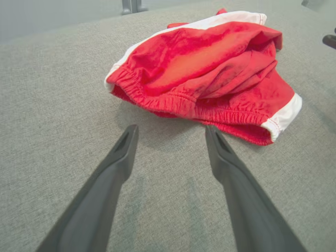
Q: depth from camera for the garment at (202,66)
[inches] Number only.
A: 6.6
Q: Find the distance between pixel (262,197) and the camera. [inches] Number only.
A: 2.5
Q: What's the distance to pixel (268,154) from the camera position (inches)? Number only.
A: 7.4
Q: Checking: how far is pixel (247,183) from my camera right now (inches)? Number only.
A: 2.7
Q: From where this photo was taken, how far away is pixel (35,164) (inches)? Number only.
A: 6.1
